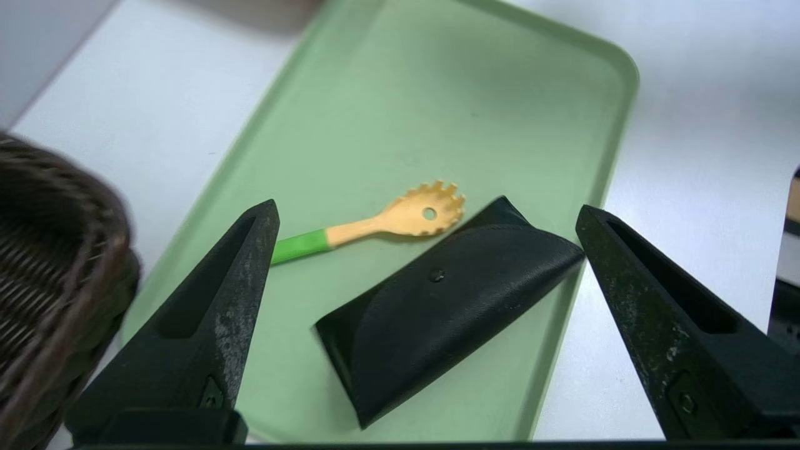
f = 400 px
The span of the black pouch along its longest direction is 16.1 cm.
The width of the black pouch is 6.7 cm.
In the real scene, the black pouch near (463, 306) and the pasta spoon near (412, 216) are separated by 7.6 cm, point to point.
